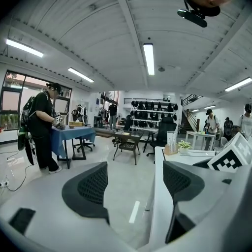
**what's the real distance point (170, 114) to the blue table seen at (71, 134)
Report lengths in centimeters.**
The straight-line distance between point (170, 114) and the blue table seen at (71, 134) is 317.6 cm.

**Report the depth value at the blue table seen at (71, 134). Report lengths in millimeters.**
In this image, the depth of the blue table seen at (71, 134) is roughly 1128 mm.

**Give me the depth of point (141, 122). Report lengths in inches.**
From the lens, point (141, 122) is about 126.4 in away.

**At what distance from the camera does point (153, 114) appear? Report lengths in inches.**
The estimated depth of point (153, 114) from the camera is 119.7 in.

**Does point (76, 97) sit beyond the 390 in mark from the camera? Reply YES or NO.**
NO

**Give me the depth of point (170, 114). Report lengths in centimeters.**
Measured from the camera, point (170, 114) is 268.1 cm away.

